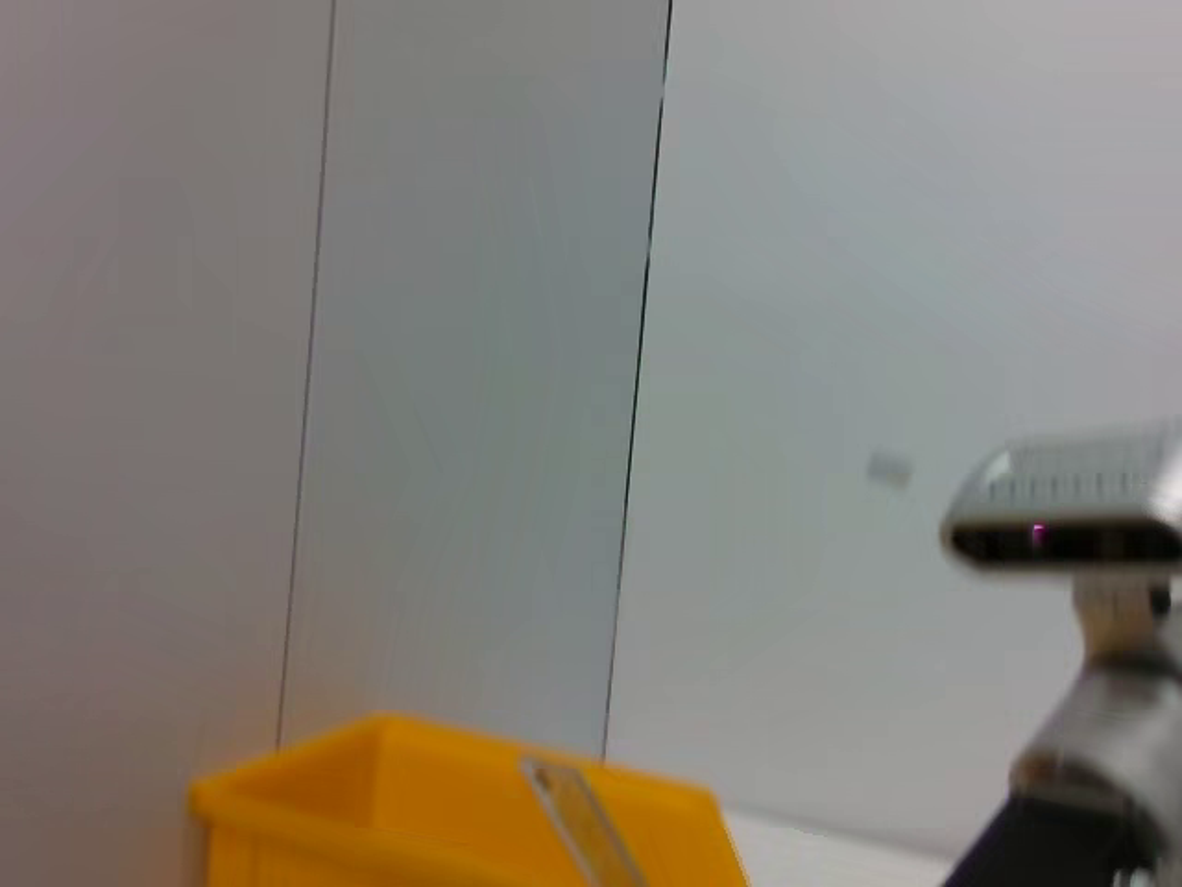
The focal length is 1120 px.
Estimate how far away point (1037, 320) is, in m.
0.772
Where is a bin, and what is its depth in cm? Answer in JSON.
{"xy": [462, 814], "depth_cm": 56.0}
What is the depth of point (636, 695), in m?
0.877
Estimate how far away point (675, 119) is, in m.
0.857
